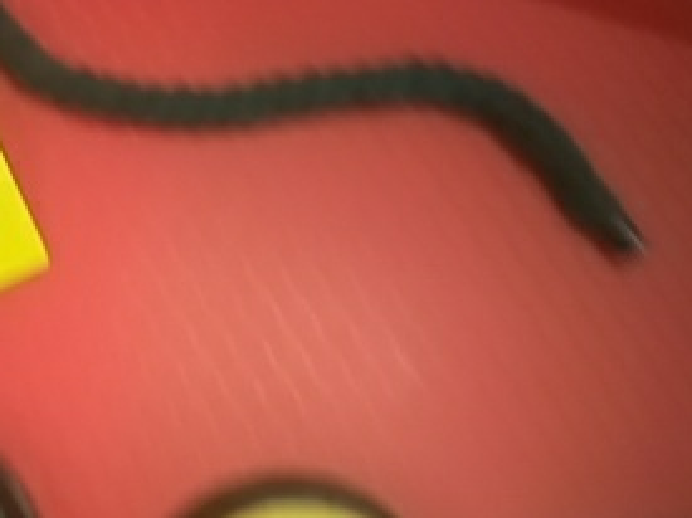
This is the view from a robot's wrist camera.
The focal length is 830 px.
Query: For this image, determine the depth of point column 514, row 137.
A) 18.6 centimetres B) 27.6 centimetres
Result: B) 27.6 centimetres
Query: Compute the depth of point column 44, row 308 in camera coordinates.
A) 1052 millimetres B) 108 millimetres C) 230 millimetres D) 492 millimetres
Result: C) 230 millimetres
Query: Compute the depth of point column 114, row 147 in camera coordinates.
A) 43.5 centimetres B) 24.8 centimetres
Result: B) 24.8 centimetres
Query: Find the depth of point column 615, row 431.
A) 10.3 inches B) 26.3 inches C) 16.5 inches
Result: A) 10.3 inches
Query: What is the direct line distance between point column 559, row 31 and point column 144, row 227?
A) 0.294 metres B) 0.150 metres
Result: B) 0.150 metres
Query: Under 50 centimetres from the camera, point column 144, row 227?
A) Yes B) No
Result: A) Yes
